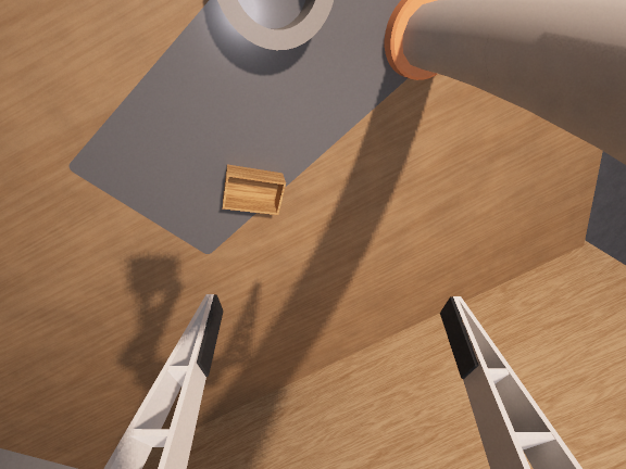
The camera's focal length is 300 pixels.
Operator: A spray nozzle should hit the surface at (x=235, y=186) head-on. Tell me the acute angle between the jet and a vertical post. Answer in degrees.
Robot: Roughly 0°.
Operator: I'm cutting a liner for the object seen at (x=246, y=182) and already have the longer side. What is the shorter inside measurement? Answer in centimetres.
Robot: Roughly 4.3 centimeters.
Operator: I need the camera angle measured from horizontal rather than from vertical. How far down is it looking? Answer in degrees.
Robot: Roughly 52°.
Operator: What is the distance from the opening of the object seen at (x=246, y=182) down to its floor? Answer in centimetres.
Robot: Roughly 2.9 centimeters.
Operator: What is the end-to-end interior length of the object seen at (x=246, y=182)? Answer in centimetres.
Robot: Roughly 6.8 centimeters.
